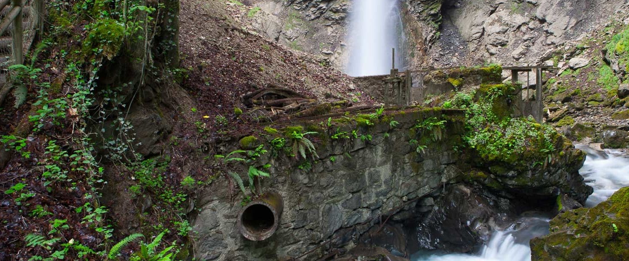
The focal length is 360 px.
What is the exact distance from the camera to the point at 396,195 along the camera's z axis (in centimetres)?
735

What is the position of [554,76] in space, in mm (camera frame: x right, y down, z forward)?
(12079, -2707, 17856)

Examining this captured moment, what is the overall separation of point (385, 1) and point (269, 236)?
836 inches

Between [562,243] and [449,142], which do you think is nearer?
[562,243]

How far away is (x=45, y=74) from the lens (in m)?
3.83

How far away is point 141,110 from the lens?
4718 millimetres

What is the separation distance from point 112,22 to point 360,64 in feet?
59.9

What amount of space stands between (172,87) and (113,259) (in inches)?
127

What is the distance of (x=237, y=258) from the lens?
5.03m

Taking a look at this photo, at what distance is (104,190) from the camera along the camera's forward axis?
3.82m

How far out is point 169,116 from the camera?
5.15 meters

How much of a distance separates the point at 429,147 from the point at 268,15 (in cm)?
1588

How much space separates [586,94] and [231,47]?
50.0ft

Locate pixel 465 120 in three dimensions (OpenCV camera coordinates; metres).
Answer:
(3.66, -0.25, 8.66)

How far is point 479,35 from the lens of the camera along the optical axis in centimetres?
2263

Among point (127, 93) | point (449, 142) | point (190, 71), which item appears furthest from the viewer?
point (449, 142)

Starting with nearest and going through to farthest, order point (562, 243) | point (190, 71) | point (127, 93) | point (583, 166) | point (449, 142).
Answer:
point (127, 93), point (562, 243), point (190, 71), point (449, 142), point (583, 166)

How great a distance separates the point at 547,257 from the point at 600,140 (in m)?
9.57

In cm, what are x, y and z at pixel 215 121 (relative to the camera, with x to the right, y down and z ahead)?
(-145, -13, 544)

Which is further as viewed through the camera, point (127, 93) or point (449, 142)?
point (449, 142)

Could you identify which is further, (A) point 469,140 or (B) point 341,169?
(A) point 469,140

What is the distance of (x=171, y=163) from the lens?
4.78 m

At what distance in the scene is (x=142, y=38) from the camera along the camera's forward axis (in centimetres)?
458
